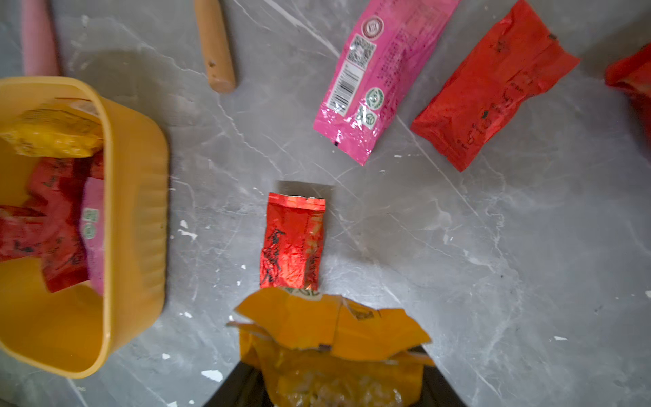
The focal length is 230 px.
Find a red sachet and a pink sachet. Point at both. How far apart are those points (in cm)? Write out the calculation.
Red sachet: pixel (518, 61), depth ≈ 15.1 cm
Pink sachet: pixel (398, 28), depth ≈ 16.1 cm
Offset across the image ≈ 8.1 cm
Depth offset = 16.1 − 15.1 = 1.0 cm
Straight-line distance = √(offset across the image² + depth offset²) = √(8.1² + 1.0²) = 8.2 cm
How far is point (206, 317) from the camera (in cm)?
25.3
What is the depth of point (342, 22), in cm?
20.9
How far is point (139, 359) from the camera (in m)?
0.277
